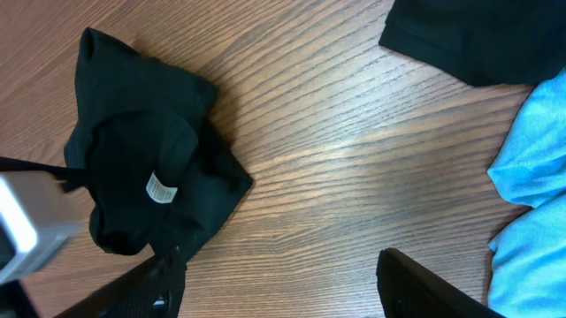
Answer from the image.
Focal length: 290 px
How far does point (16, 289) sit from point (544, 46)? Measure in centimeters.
I'd say 35.5 cm.
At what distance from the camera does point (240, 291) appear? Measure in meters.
It's roughly 0.312 m from the lens.
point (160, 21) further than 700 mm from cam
no
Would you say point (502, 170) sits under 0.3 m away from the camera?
yes
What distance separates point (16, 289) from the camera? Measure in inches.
The depth is 7.0 in.
